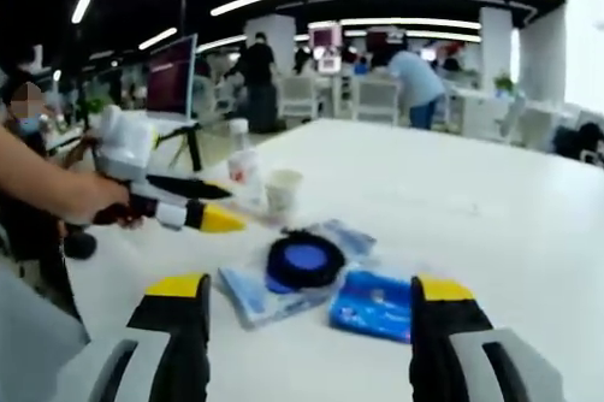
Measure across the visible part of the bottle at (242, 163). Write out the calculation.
True size ≈ 16.6 cm
Endpoints: (234, 120), (250, 203)
Size in pixels = sqrt((250 - 234)^2 + (203 - 120)^2) = 85 px
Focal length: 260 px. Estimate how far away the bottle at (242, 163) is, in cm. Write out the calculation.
Depth = focal length * true size / size in pixels = 260 * 16.6 / 85 = 50.8 cm
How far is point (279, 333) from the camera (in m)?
0.25
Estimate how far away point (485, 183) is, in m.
0.54
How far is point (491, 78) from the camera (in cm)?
412.8
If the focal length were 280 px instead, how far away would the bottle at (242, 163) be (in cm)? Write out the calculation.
Depth = focal length * true size / size in pixels = 280 * 16.6 / 85 = 54.7 cm
